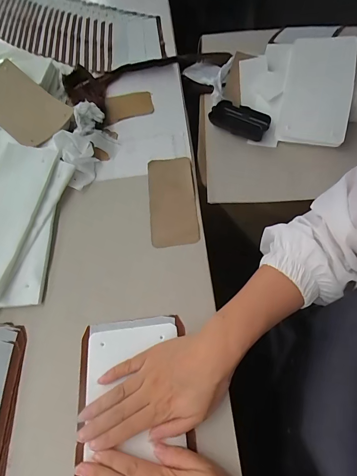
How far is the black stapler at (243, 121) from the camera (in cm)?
57.1
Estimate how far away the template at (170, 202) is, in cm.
48.6
